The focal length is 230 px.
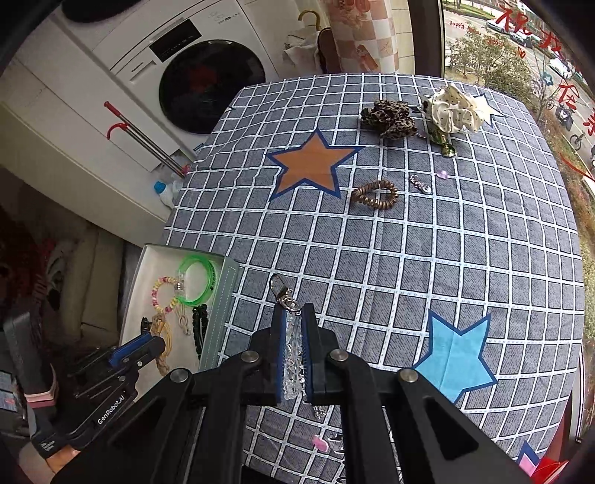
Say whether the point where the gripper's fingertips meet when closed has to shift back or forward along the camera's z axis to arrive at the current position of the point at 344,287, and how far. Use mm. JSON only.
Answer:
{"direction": "forward", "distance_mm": 130}

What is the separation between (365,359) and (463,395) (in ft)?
0.439

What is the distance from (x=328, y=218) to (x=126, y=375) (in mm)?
286

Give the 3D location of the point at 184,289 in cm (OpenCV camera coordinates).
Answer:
(-16.9, 5.5, 33.2)

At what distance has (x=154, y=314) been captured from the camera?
0.340 m

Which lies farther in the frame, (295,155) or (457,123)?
(295,155)

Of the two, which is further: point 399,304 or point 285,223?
point 285,223

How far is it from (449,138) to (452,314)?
0.895 feet

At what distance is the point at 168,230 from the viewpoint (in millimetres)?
398

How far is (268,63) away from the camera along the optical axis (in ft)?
2.463

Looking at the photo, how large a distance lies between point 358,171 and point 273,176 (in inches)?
5.23

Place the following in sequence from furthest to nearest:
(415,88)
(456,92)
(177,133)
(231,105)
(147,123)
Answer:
1. (177,133)
2. (147,123)
3. (231,105)
4. (415,88)
5. (456,92)

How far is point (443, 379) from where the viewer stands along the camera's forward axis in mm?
183

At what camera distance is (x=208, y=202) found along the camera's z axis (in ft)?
1.286

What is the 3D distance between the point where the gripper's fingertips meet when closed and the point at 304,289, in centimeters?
14.6

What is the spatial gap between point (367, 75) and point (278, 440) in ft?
2.263

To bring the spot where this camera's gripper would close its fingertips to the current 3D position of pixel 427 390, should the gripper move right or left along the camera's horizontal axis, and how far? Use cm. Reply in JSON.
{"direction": "right", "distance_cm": 4.0}

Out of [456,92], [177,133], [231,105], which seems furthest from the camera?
[177,133]

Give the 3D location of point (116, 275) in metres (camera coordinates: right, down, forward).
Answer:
(-1.061, 0.128, 1.091)

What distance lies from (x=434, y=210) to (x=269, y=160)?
0.894 ft

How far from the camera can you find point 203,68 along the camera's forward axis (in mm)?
677

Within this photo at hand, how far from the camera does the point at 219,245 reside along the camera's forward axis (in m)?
0.342

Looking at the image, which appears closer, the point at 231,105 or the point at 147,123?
the point at 231,105

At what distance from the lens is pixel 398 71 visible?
1.598ft

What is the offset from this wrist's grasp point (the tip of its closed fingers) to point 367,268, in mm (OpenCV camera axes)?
(88, -20, 127)

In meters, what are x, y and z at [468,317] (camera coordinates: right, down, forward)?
(0.201, 0.071, 0.196)

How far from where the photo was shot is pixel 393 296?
0.775 ft
